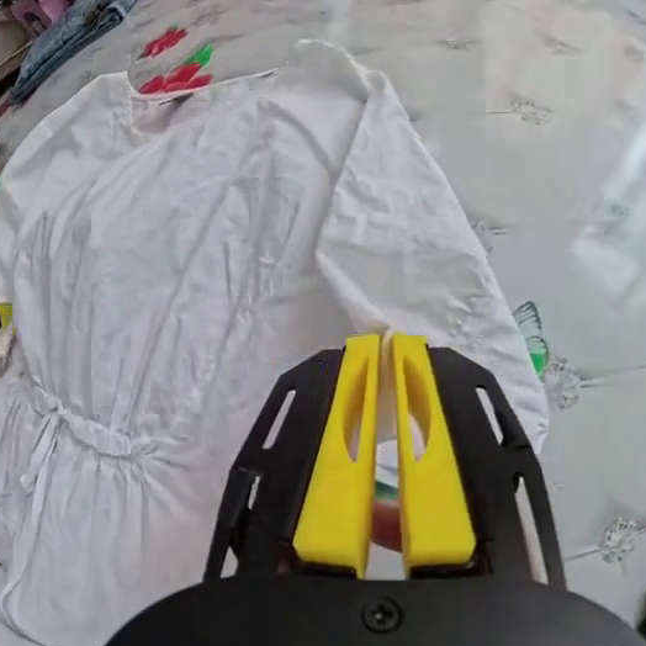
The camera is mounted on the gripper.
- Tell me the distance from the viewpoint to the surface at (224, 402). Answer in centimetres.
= 24.8
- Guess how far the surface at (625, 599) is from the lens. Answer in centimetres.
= 14.5
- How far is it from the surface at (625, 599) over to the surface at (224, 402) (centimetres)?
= 36.2
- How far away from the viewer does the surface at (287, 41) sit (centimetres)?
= 38.5
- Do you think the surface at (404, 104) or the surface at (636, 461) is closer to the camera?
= surface at (636, 461)
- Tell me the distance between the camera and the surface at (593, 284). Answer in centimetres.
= 22.0
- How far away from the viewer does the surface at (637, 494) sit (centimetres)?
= 16.9
